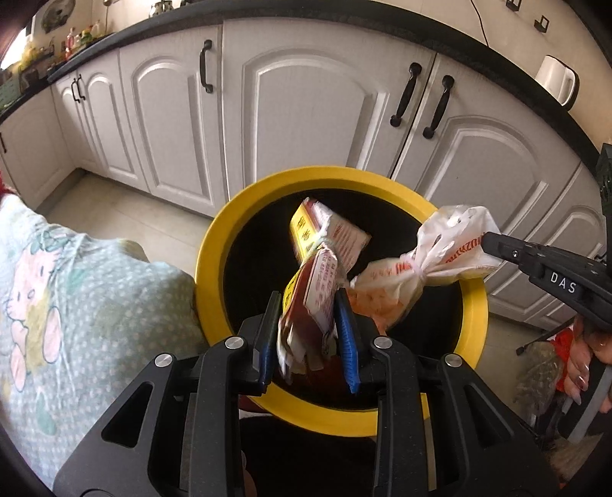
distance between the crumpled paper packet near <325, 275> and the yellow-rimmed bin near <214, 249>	11.2 centimetres.
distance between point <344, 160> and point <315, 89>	15.6 centimetres.
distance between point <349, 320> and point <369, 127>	39.3 centimetres.
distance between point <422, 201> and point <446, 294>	11.3 centimetres.
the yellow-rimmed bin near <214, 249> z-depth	18.3 centimetres.
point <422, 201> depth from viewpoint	25.6 centimetres.
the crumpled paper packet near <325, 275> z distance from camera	10.9 centimetres.
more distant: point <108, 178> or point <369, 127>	Point <108, 178>.
